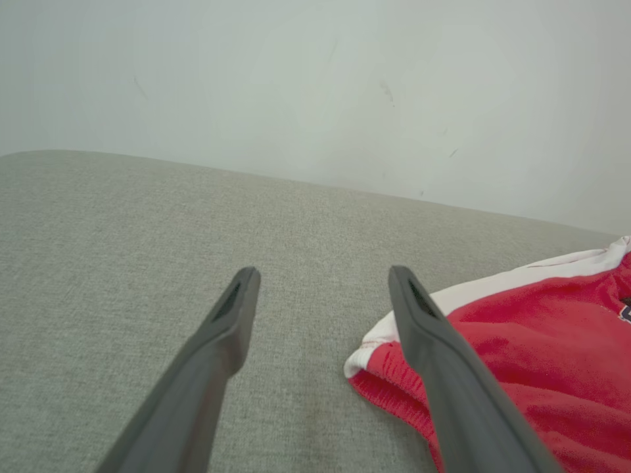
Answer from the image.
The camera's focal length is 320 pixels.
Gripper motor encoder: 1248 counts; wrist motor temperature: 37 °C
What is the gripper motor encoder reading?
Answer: The gripper motor encoder reads 1248 counts.
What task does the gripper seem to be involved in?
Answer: It seems to be handling a piece of cloth, perhaps to grasp or fold it.
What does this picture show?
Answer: Two dark gripper fingers reach over a grey fabric-like surface, with a red and white piece of cloth at the right and a pale wall behind.
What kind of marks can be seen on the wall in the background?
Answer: A few small, faint scuffs
Distance between the garment near (552, 367) and the spot at pixel (204, 259) please
In millimeters, please. A rough figure will do. Write numbers in words.
Answer: Two hundred six millimetres
